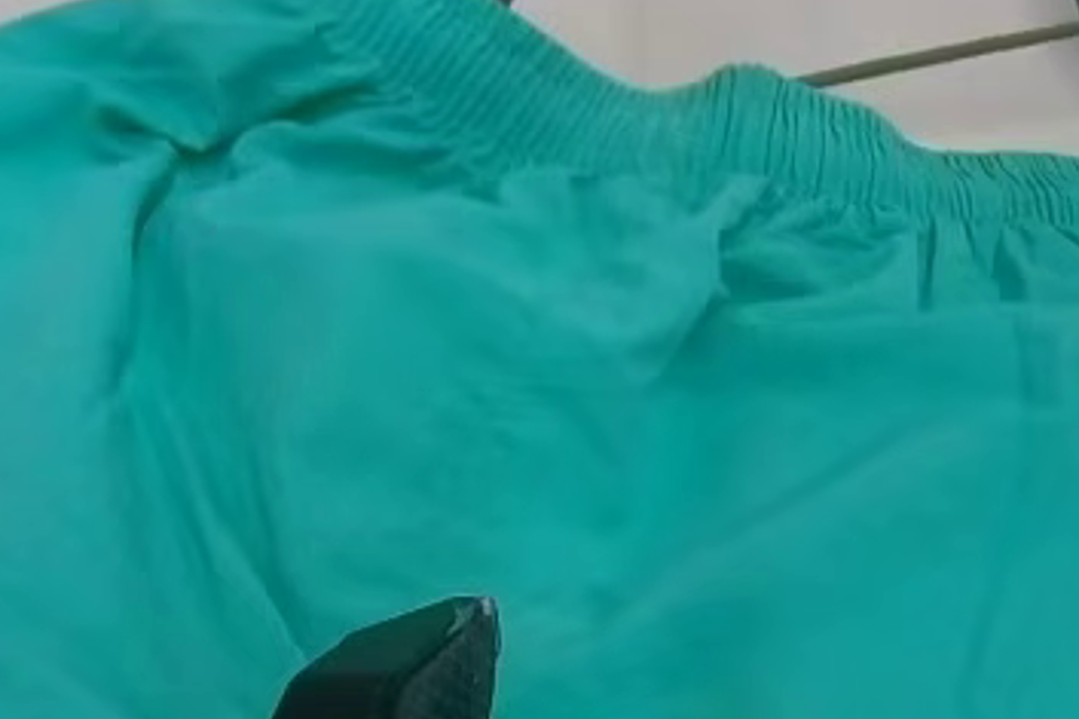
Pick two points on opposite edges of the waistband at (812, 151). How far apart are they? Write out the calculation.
Real size ≈ 16.8 cm
Endpoints: (321, 15), (1078, 226)
Size in the image = √((1078 − 321)² + (226 − 15)²) = 786 px
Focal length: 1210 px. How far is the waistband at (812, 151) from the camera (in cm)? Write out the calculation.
Distance = focal length × real size ÷ size in the image = 1210 × 16.8 ÷ 786 = 25.9 cm
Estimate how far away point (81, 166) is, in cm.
23.3
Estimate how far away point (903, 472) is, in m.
0.205
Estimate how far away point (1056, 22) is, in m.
0.360
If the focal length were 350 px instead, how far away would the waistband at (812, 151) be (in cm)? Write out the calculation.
Distance = focal length × real size ÷ size in the image = 350 × 16.8 ÷ 786 = 7.5 cm
